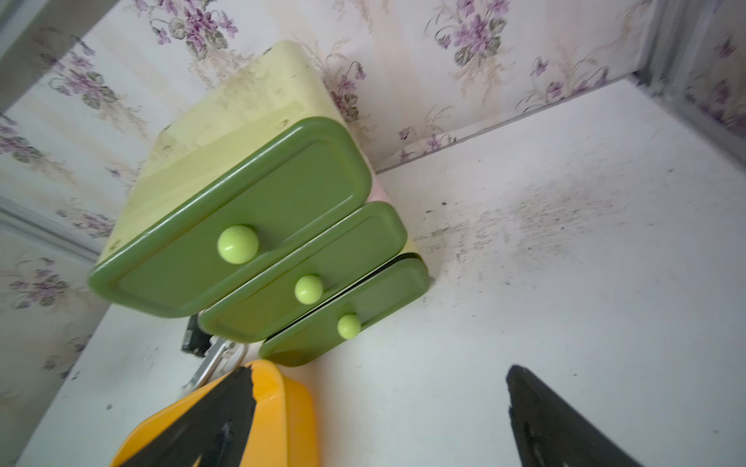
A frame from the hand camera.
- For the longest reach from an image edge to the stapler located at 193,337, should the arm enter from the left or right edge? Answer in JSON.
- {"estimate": "right"}
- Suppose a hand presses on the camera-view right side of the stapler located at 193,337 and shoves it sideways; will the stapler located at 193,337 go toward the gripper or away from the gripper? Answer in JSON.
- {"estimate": "away from the gripper"}
